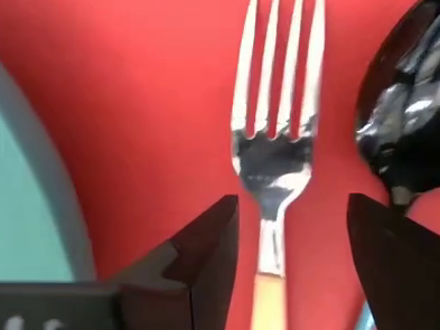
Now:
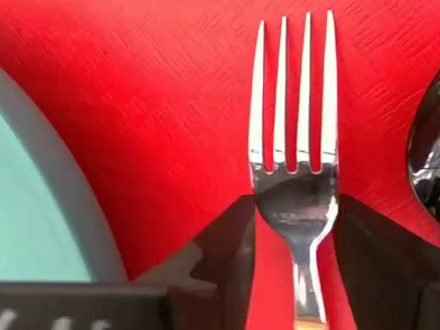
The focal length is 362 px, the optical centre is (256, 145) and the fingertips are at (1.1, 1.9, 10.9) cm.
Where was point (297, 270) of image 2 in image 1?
[264, 229]
